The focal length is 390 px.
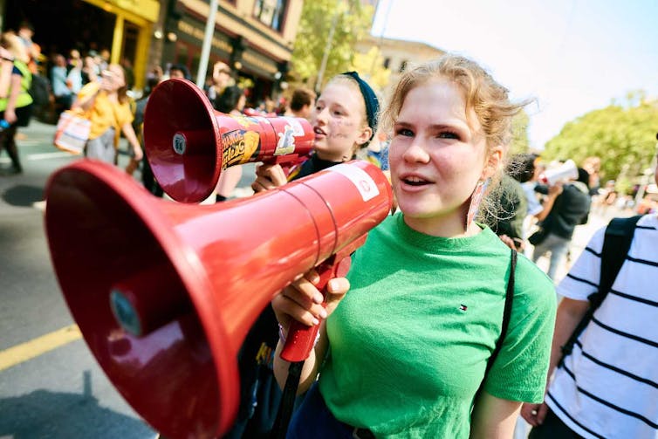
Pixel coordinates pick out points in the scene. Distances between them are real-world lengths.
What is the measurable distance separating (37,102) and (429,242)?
8734 millimetres

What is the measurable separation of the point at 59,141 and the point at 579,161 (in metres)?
43.7

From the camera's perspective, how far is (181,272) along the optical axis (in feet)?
1.78

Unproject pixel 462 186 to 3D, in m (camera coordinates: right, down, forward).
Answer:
(0.40, -0.10, 1.17)

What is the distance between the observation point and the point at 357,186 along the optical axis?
1021mm

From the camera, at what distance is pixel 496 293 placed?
3.77ft

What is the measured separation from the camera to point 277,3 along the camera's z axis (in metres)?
22.5

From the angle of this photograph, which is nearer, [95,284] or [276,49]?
[95,284]

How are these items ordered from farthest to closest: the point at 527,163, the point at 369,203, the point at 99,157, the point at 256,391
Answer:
the point at 99,157, the point at 527,163, the point at 256,391, the point at 369,203

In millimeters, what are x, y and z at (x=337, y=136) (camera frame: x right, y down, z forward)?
(46, -461, 2180)

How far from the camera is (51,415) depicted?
2.24 m

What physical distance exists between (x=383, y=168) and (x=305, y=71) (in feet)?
86.3

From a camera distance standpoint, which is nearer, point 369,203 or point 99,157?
point 369,203

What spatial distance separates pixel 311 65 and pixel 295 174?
27.2m

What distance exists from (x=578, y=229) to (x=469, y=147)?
16.4 meters

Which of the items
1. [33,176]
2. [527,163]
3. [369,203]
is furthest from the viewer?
[33,176]

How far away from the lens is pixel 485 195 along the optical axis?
4.87 feet

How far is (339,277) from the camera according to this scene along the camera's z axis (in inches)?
43.1

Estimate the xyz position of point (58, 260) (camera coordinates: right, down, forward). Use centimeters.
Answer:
(-56, 8, 81)

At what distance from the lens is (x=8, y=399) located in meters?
2.25

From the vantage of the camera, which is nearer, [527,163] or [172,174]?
[172,174]

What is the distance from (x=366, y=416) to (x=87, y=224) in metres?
0.92

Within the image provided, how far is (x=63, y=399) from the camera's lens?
2.38 m
